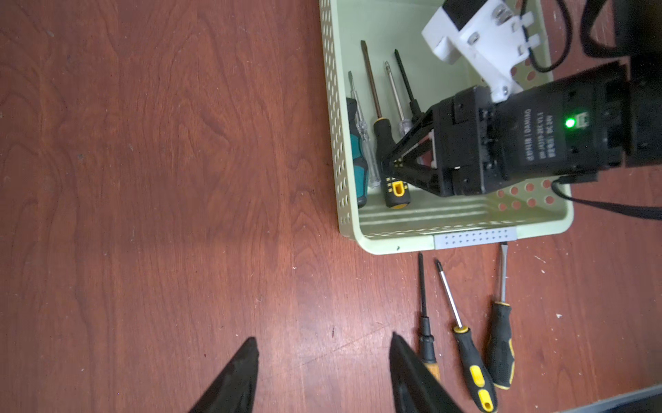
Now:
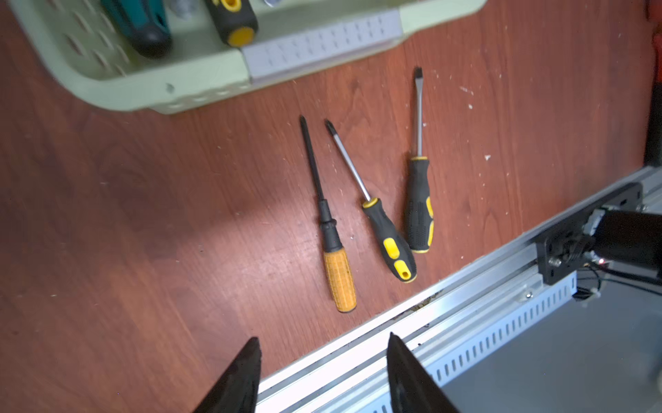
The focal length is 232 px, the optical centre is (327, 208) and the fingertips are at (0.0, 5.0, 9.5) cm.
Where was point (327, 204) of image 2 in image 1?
[428, 321]
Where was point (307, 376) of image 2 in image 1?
out of view
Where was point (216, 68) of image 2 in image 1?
[420, 242]
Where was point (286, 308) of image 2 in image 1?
[378, 403]
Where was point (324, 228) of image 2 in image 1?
[424, 340]
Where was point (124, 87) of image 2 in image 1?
[379, 244]
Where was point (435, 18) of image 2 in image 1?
[536, 234]
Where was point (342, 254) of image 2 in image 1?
[436, 368]
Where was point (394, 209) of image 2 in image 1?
[477, 340]
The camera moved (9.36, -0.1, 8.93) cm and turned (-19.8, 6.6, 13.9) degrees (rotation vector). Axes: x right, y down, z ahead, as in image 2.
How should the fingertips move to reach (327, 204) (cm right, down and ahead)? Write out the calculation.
Same point in image 1: (428, 321)
Lens distortion: small
Without the rotation = (428, 321) rotated by (19.8, -6.6, -13.9) degrees = (403, 211)
Shift in x = 403 - 327 = 76 px
Pixels from centre = 403 - 327 = 76 px
Depth = (focal length * move right - pixels from centre * move ahead) / shift = (232 * 9.36 - 76 * 8.93) / 76 = (2171.52 - 678.68) / 76 = 1492.84 / 76 = 19.6 cm
Right of the camera = (x - centre x) * depth / focal length = (327 - 327) * 19.6 / 232 = 0.0 cm
Down from the camera = (y - centre y) * depth / focal length = (204 - 208) * 19.6 / 232 = -0.3 cm
Offset = (right, down, depth) - fingertips = (0.0, -0.3, 19.6) - (0.0, 5.0, 9.5) = (0.0, -5.3, 10.1) cm
Would closing now pinch that exact spot? no
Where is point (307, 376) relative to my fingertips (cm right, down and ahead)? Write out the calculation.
Same point in image 1: out of view, so can't triangulate
Estimated depth: about 22.9 cm
Right of the camera: about -2.0 cm
Down from the camera: about 15.5 cm
Offset = (right, down, depth) - fingertips = (-2.0, 15.5, 22.9) - (0.0, 5.0, 9.5) = (-2.0, 10.5, 13.4) cm
Would closing now pinch that exact spot? no
